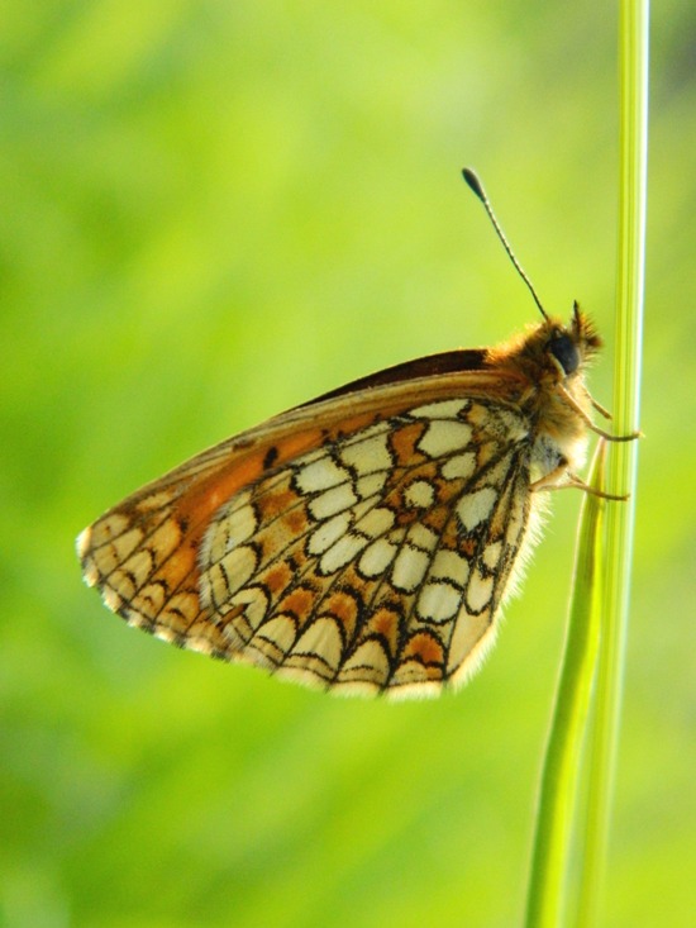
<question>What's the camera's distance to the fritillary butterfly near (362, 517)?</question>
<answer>7.2 centimeters</answer>
